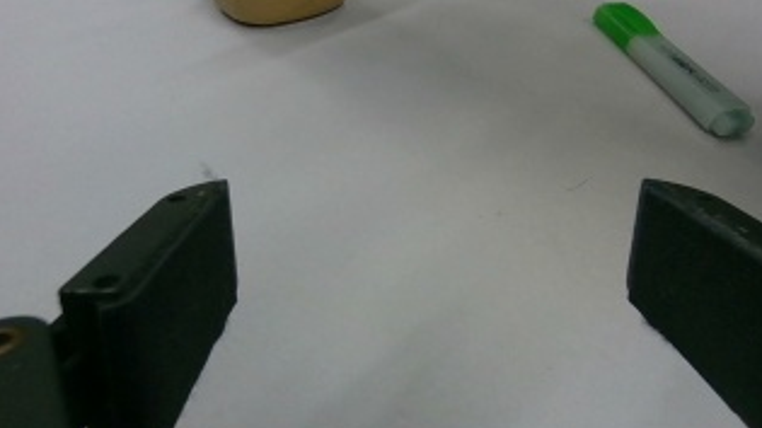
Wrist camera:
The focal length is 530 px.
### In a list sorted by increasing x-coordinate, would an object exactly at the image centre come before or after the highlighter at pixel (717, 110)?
before

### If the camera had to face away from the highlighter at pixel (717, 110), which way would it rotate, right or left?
left

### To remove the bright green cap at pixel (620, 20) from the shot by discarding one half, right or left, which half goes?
right

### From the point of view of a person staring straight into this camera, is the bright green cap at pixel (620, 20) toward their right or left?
left

